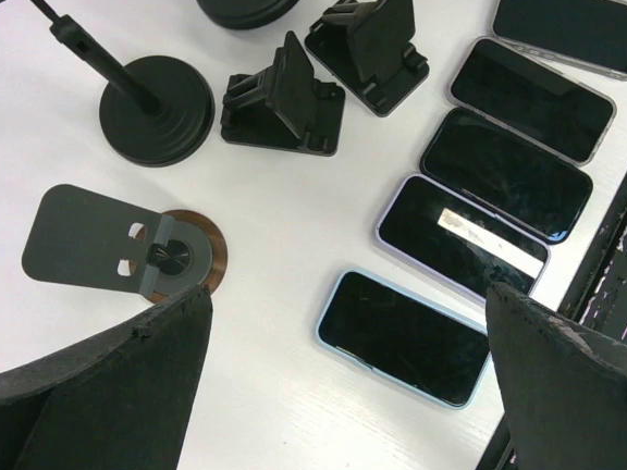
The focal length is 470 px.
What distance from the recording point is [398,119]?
0.450 meters

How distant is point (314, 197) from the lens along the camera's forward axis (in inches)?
17.72

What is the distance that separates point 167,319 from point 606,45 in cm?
48.8

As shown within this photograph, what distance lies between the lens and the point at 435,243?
1.378 ft

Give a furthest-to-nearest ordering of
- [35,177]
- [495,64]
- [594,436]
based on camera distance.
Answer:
[35,177] → [495,64] → [594,436]

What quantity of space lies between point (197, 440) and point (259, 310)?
128 millimetres

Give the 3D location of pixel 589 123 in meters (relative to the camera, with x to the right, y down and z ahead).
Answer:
(0.258, -0.105, 0.417)

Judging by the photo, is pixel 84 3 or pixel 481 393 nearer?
pixel 481 393

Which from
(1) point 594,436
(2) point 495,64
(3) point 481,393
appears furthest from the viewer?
(2) point 495,64

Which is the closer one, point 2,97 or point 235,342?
point 235,342

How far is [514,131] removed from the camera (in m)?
0.426

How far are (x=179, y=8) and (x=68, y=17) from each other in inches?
7.27

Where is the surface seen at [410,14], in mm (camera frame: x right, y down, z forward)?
(82, -186, 388)

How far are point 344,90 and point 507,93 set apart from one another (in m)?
0.156

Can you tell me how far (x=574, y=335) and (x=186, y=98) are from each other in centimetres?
44.0

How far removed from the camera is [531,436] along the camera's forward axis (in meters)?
0.105

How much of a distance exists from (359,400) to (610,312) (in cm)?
23.8

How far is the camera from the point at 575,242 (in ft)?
1.355

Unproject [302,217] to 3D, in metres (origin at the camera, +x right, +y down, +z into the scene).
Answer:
(-0.010, -0.017, 0.449)

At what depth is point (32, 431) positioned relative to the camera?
0.227ft

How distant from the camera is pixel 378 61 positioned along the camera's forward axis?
40.8 cm

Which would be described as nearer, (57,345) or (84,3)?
(57,345)

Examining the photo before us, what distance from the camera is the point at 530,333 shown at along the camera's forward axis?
10.5cm
